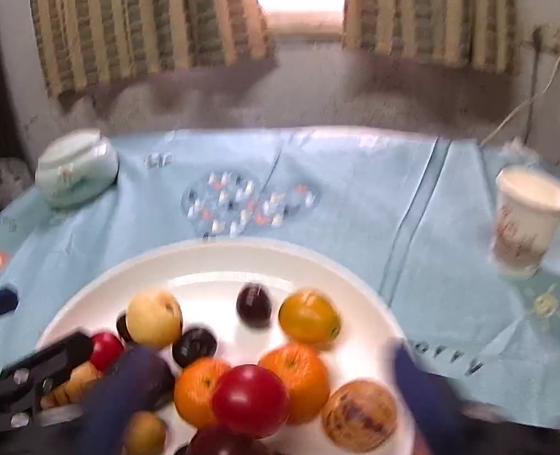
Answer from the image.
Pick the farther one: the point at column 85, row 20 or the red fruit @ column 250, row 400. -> the point at column 85, row 20
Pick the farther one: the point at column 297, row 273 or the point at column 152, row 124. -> the point at column 152, row 124
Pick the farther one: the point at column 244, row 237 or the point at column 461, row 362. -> the point at column 244, row 237
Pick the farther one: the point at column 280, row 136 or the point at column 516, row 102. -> the point at column 516, row 102
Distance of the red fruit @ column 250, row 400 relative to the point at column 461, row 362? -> roughly 6 inches
